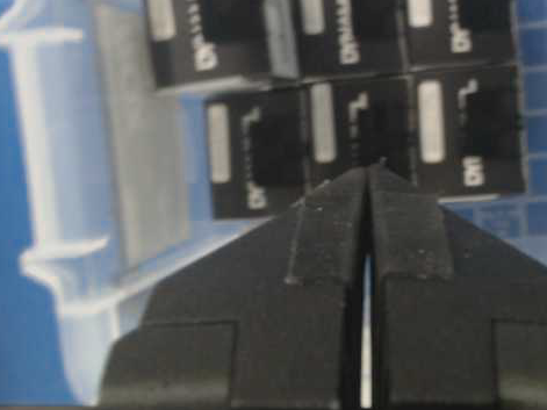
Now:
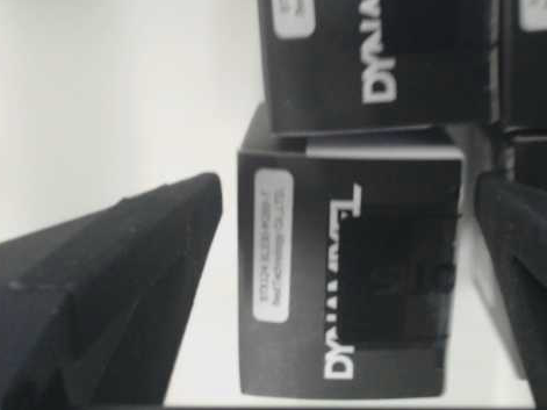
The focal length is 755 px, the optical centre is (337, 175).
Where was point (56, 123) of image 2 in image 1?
out of view
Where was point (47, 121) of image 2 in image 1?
out of view
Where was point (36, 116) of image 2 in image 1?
out of view
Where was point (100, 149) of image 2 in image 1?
out of view
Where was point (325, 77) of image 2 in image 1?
out of view
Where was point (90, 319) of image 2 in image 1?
on the gripper
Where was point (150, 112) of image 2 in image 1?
out of view
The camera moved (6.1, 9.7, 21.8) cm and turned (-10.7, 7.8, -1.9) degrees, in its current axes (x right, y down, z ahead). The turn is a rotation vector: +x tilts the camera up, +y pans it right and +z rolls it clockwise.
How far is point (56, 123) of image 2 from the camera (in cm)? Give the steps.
In image 1: out of view, so can't triangulate
Depth: about 20.4 cm
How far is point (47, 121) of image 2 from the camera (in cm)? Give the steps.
In image 1: out of view, so can't triangulate
Depth: about 20.3 cm
